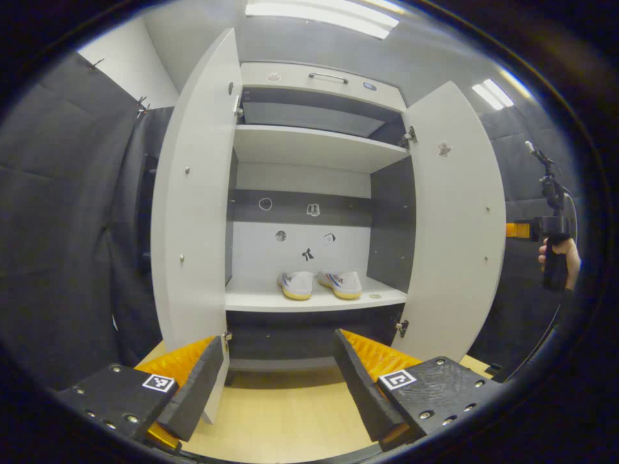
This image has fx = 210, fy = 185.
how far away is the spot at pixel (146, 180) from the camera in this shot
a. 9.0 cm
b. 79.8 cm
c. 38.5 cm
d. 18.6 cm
b. 79.8 cm
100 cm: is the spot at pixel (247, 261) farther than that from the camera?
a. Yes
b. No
b. No
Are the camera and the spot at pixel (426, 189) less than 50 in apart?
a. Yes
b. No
a. Yes
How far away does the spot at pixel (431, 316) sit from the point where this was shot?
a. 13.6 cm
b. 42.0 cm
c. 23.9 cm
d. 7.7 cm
b. 42.0 cm
